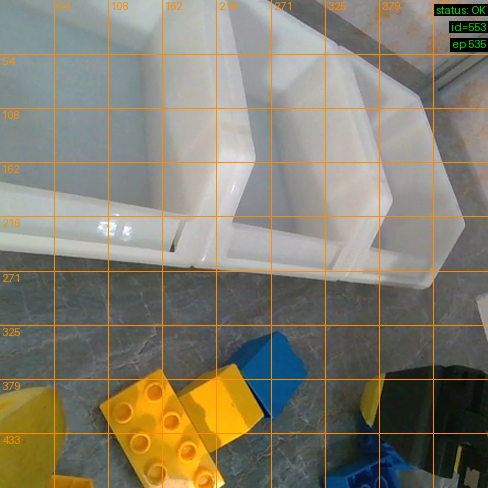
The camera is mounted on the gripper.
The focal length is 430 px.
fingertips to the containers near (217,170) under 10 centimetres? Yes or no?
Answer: No.
